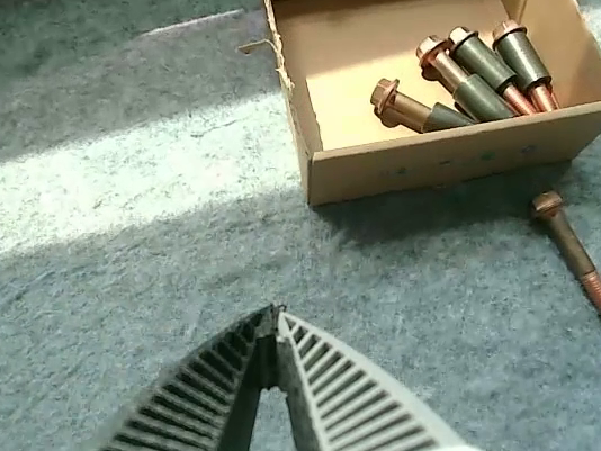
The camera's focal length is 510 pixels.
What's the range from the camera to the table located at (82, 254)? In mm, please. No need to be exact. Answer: 265 mm.
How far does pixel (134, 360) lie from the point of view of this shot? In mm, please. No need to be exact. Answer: 243 mm.
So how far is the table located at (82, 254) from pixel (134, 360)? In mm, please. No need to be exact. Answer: 64 mm.
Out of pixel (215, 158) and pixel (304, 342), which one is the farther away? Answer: Pixel (215, 158).
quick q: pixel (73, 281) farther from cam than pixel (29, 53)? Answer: No.
